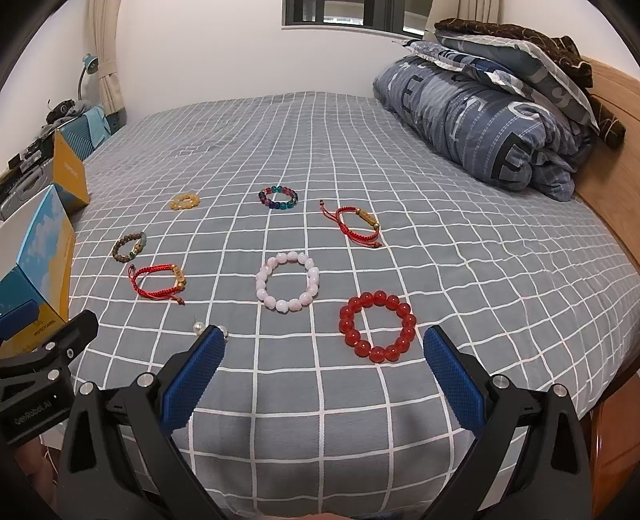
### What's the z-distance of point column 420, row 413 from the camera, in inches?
5.9

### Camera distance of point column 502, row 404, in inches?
2.0

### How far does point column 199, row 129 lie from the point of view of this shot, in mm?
766

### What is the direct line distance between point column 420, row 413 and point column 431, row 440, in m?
0.025

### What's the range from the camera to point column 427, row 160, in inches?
22.7

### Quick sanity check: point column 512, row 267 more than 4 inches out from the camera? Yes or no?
yes

